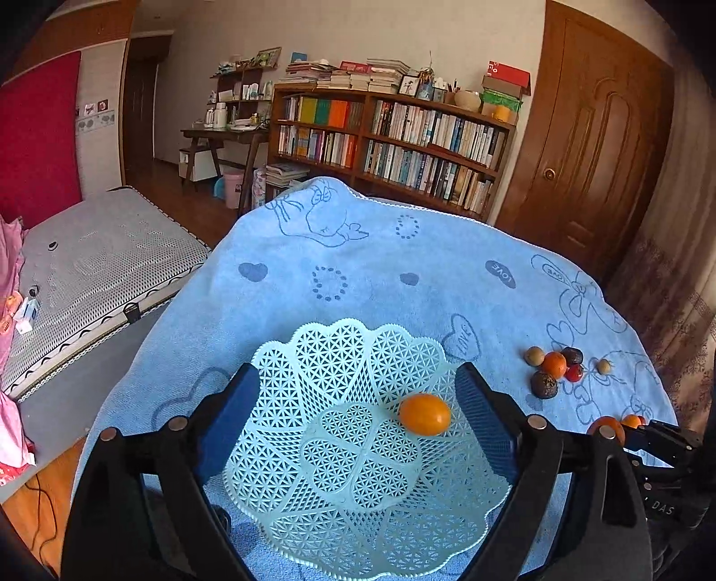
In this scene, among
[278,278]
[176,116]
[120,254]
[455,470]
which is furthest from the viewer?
[176,116]

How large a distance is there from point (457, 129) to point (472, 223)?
37.74 inches

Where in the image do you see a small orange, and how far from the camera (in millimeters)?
(424, 414), 204 millimeters

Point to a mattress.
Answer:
[89, 259]

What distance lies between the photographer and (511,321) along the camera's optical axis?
37.4 cm

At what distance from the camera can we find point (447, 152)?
1255 millimetres

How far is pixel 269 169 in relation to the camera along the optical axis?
75.05 inches

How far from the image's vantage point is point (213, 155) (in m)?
2.515

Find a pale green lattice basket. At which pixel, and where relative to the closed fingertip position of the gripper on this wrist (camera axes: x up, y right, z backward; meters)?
[313, 358], offset (-0.024, -0.037, -0.111)

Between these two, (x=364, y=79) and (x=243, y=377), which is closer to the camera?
(x=243, y=377)

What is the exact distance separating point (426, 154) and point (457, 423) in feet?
4.815

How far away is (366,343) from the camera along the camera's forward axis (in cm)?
25.8

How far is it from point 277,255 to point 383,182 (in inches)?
53.84

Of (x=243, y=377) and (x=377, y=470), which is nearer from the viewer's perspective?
(x=243, y=377)

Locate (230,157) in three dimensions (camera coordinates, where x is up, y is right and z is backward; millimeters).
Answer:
(1488, -1375, -2550)

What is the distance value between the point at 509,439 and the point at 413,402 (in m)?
0.160

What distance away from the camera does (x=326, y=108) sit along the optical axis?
1.554m

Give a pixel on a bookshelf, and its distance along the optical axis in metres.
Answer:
(394,143), 1.401 metres

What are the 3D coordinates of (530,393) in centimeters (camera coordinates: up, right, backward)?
(-12.6, 21.8, -27.5)

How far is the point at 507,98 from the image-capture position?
3.176ft

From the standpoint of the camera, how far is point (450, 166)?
1.308 meters
